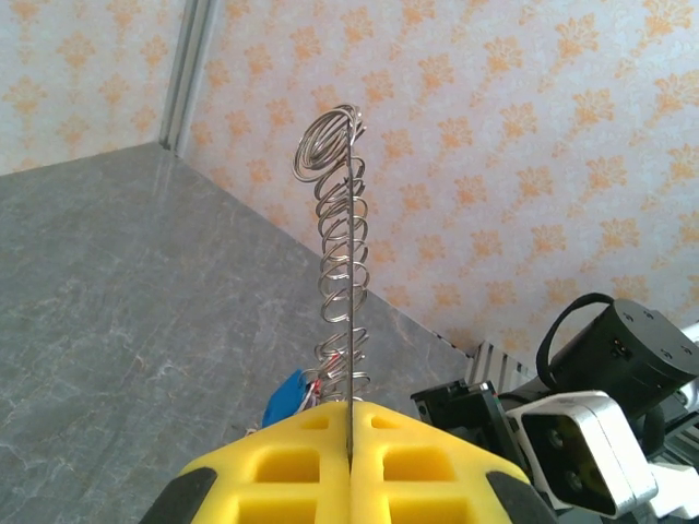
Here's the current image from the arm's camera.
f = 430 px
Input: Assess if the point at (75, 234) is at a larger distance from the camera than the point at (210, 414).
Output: yes
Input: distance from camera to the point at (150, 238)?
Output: 62.0cm
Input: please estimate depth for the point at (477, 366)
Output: 71.9cm
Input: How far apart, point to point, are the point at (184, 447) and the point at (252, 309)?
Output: 21.6cm
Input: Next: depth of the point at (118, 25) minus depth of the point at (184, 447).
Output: 21.9cm
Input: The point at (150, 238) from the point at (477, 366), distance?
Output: 55.5cm
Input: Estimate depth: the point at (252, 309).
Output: 60.1cm
